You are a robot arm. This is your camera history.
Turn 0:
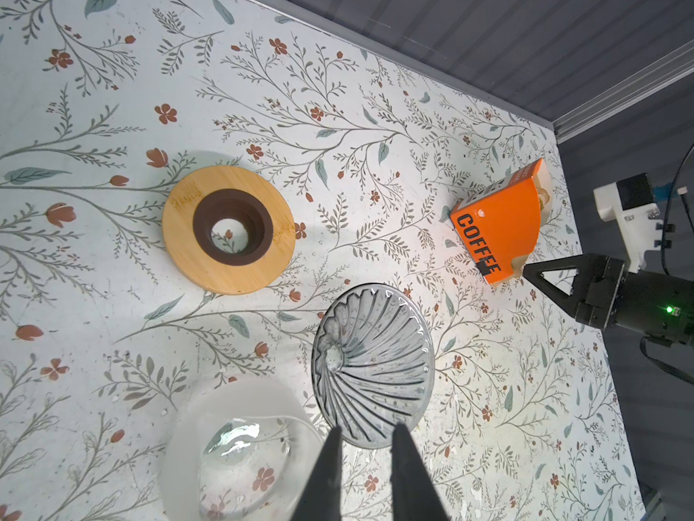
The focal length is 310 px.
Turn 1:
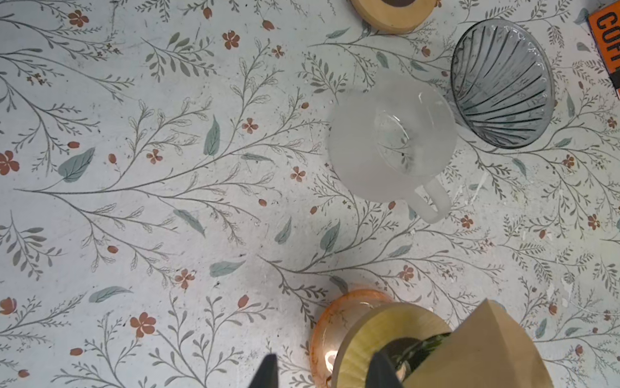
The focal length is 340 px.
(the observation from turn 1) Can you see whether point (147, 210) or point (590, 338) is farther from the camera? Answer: Point (590, 338).
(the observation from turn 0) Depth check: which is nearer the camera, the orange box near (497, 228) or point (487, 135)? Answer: The orange box near (497, 228).
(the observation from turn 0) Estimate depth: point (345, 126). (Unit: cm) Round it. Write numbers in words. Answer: Thirty-seven centimetres.
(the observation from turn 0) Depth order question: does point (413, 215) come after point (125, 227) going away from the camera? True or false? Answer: True.
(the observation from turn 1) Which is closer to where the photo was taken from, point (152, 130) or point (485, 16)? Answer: Point (152, 130).
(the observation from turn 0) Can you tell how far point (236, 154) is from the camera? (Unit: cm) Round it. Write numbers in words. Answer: Thirty centimetres.
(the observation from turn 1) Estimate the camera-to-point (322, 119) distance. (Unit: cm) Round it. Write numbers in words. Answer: Thirty-four centimetres.
